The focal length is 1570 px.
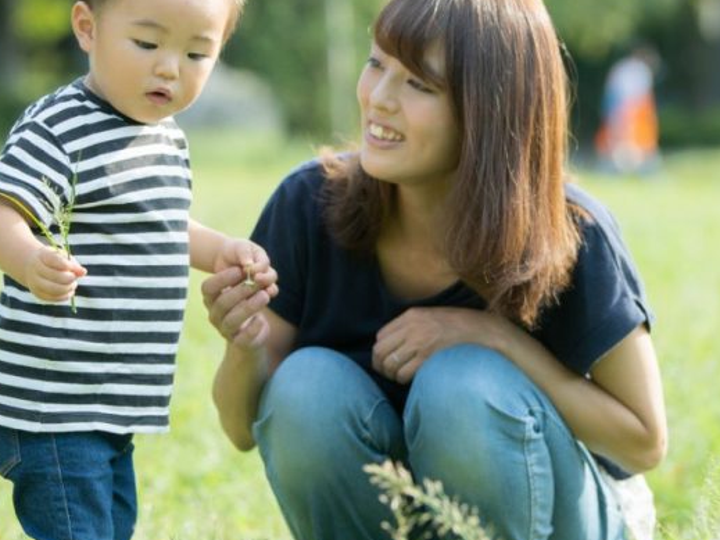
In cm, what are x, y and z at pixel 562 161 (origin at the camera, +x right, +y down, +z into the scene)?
(37, -20, 287)

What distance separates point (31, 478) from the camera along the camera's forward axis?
255 cm

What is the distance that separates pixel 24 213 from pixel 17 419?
334 mm

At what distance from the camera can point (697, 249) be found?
8428 mm

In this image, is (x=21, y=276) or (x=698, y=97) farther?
(x=698, y=97)

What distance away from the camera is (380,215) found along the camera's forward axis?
3.02 metres

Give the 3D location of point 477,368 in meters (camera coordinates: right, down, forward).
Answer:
(0.21, 0.17, 2.77)

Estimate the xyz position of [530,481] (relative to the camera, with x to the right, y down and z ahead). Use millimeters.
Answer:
(302, 373, 2769)

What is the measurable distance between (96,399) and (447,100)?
82cm

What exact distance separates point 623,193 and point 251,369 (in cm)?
1088

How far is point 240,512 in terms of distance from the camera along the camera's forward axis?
3770 millimetres

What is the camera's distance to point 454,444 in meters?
2.73

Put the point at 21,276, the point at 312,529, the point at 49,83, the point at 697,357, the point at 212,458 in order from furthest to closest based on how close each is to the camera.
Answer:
the point at 49,83 → the point at 697,357 → the point at 212,458 → the point at 312,529 → the point at 21,276

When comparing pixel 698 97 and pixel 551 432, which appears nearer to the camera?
pixel 551 432

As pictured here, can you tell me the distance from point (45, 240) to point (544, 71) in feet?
3.07

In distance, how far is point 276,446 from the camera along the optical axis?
287 centimetres

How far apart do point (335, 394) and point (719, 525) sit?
73 centimetres

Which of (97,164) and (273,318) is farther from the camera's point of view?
(273,318)

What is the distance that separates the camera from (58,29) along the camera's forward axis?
3762cm

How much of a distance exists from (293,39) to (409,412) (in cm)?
1954

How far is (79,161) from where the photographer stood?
2.60m

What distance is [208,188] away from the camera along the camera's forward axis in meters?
13.3

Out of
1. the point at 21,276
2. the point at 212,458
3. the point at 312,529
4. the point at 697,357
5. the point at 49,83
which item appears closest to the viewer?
the point at 21,276
